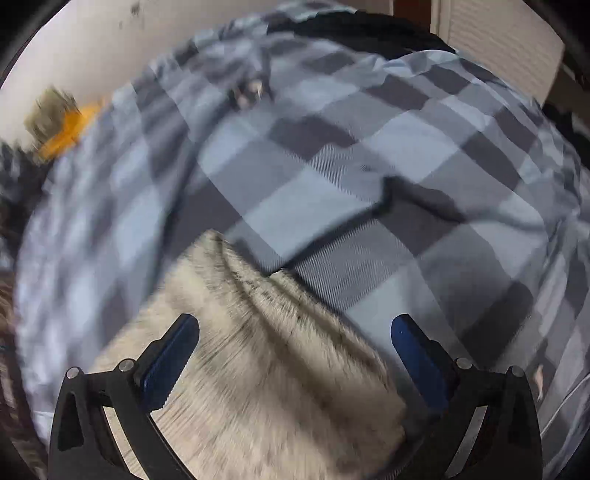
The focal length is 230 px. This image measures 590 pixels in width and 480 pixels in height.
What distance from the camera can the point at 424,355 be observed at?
0.07 meters

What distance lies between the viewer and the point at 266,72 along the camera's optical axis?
7.91 inches

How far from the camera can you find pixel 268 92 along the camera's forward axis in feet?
0.59

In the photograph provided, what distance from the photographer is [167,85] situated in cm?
27.8

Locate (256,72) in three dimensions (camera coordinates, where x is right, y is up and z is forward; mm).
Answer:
(-46, 205, 198)

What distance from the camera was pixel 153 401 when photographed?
0.175ft

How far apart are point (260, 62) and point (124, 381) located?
0.31 metres

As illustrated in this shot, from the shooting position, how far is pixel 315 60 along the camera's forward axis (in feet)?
0.64

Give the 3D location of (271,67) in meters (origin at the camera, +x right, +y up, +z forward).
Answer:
(-0.030, 0.221, 0.205)

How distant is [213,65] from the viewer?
249mm

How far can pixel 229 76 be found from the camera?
206mm
